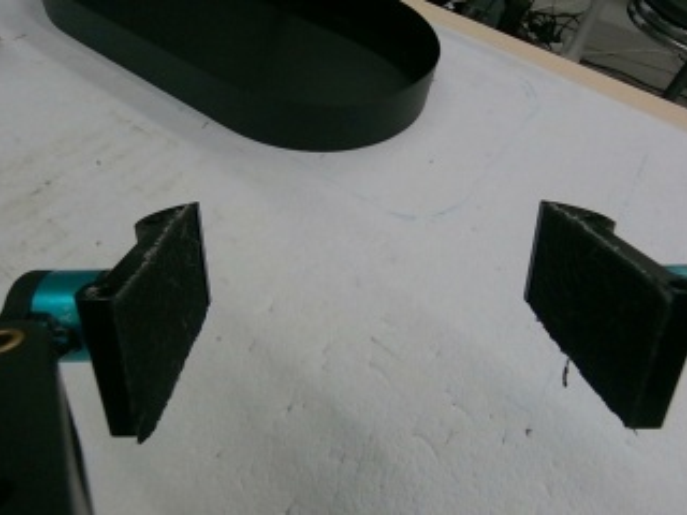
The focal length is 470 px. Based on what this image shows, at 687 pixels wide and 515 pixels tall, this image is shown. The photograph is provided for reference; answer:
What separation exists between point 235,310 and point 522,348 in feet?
0.386

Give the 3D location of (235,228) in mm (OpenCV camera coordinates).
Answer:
(-50, -13, 213)

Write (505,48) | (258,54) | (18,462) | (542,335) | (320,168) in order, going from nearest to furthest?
(18,462)
(542,335)
(320,168)
(258,54)
(505,48)

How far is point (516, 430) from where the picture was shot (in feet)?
0.558

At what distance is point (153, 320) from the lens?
82mm

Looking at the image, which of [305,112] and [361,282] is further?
[305,112]

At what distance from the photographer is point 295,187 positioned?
0.769 ft

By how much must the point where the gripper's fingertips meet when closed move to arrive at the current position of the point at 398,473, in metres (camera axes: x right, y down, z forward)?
(0.013, 0.065, 0.043)

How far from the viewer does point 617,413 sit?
0.280ft

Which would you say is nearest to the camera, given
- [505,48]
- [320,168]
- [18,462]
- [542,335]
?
[18,462]

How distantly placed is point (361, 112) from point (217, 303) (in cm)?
12.3

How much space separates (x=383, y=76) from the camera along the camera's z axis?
30.8 cm

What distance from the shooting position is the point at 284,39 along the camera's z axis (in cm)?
32.4

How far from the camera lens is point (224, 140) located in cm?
25.1

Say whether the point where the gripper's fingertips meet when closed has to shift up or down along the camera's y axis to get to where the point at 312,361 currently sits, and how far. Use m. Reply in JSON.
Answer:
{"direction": "down", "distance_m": 0.033}

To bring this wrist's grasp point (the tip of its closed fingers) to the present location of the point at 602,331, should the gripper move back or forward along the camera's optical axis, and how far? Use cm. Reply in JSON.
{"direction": "back", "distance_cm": 2.3}

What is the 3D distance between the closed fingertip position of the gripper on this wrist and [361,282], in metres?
0.090

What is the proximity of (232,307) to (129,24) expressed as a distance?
0.798 ft

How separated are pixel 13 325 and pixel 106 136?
0.204 m

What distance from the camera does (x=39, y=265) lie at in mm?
188

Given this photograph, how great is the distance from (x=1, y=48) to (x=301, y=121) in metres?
0.205

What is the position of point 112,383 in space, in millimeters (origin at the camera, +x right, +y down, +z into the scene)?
(-37, 20, 73)

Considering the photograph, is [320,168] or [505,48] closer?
[320,168]

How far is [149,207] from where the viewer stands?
215 mm

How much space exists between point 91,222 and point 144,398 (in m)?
0.155

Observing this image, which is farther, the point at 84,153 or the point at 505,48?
the point at 505,48

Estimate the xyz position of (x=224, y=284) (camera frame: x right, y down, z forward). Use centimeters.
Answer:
(-5.0, 1.1, 19.4)
